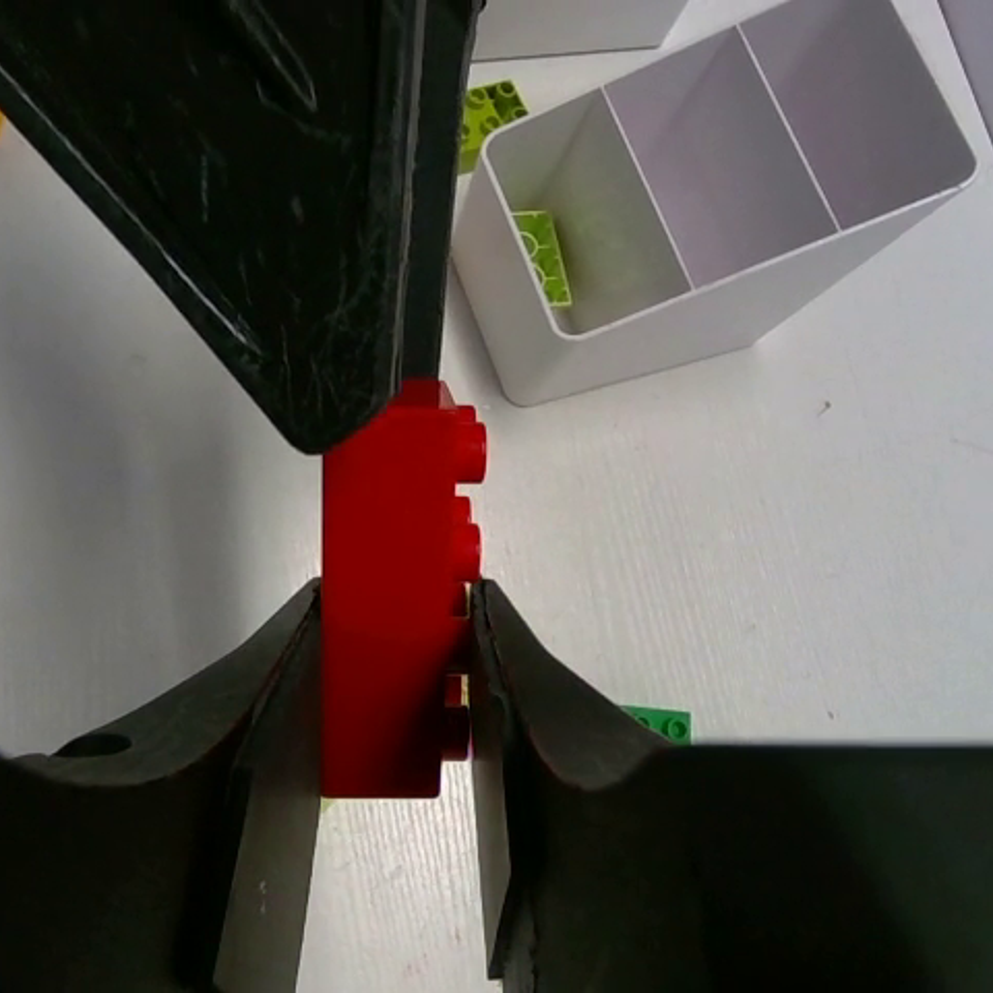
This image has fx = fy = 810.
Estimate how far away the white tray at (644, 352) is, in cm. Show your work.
Real span ≈ 12.7 cm
Opposite edges: (650, 65), (770, 329)
Apparent span = √((770 − 650)² + (329 − 65)²) = 290 px
Distance from the camera = focal length × real span / apparent span = 810 × 12.7 / 290 = 35.5 cm
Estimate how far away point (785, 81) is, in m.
0.339
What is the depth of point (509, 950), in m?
0.072
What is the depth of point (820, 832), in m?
0.032
